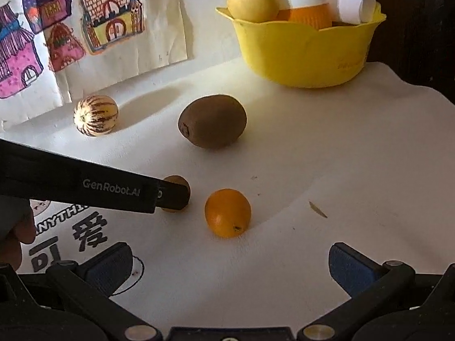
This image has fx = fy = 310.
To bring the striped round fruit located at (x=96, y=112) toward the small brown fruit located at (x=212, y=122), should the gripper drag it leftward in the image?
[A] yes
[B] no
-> B
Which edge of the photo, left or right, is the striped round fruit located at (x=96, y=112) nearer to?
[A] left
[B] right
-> A
